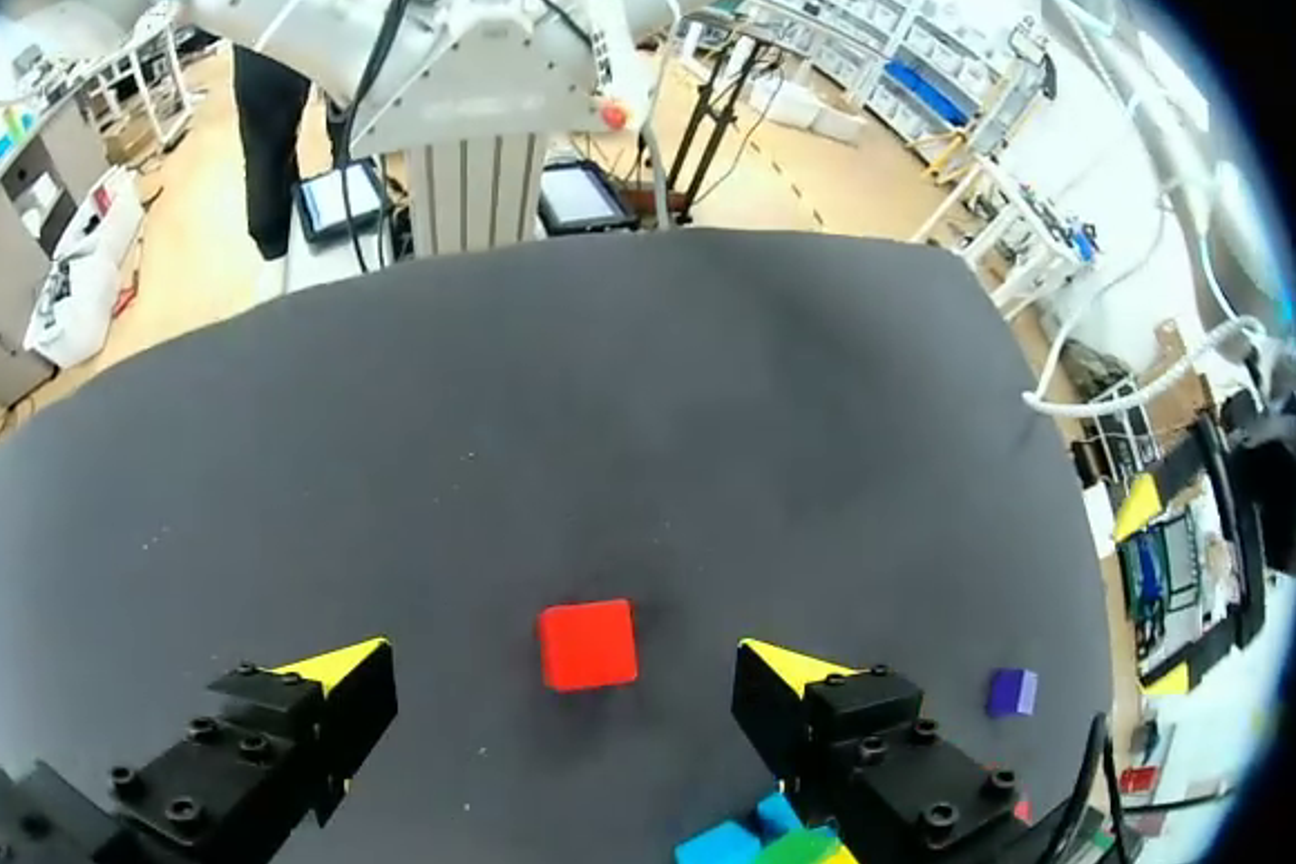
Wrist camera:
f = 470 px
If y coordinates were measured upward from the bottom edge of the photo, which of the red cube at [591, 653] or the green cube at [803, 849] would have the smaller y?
the green cube

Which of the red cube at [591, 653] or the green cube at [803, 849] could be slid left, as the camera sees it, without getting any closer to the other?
the red cube

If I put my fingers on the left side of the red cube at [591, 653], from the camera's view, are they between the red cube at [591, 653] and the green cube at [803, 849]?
no

